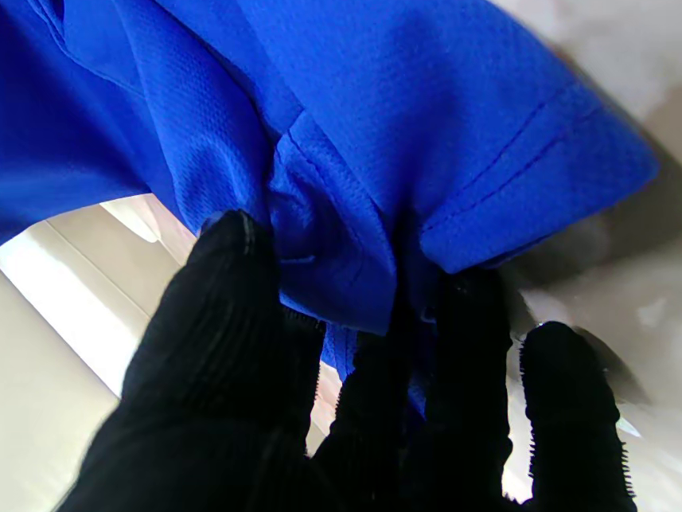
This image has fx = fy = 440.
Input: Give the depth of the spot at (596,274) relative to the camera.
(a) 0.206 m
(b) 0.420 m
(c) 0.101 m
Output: (c) 0.101 m
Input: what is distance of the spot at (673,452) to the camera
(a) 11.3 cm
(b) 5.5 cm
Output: (a) 11.3 cm
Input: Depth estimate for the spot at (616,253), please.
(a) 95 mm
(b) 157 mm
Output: (a) 95 mm
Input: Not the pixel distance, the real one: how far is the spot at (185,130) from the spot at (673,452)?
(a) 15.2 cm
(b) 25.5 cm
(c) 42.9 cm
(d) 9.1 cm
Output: (a) 15.2 cm
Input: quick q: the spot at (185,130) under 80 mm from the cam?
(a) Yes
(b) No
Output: (b) No
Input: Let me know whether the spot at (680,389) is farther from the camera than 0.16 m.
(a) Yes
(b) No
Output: (b) No
